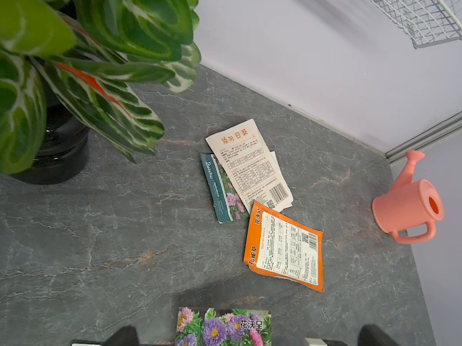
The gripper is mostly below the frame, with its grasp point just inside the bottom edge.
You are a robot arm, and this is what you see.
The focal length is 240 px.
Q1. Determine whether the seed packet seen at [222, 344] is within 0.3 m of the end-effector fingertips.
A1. Yes.

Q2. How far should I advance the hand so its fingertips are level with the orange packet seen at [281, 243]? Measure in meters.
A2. 0.288 m.

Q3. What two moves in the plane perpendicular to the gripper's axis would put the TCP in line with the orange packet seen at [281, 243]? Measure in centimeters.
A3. 6.9 cm right, 16.3 cm down.

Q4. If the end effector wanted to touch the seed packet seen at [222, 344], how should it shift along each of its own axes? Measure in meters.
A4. 0.023 m left, 0.167 m down, 0.113 m forward.

